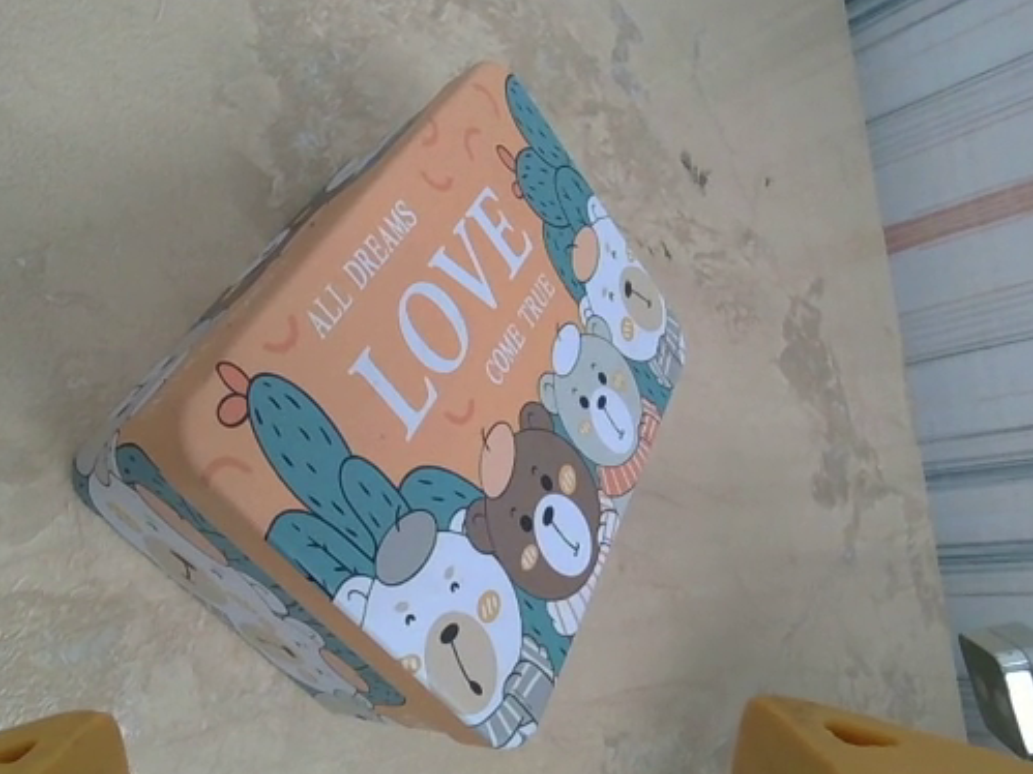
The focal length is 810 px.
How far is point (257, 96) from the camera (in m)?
0.281
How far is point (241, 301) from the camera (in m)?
0.200
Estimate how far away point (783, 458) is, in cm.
50.6
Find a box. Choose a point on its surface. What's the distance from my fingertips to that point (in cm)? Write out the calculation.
Where the fingertips would meet: at (433, 749), depth ≈ 9.3 cm
Box: at (386, 454), depth ≈ 20.0 cm
Forward = object depth − fingertip depth = 20.0 − 9.3 = 10.7 cm
Right of the fingertips ≈ -1.0 cm
Down from the fingertips ≈ -3.3 cm
Straight-line distance = √(forward² + right² + down²) = √(10.7² + (-1.0)² + (-3.3)²) = 11.2 cm
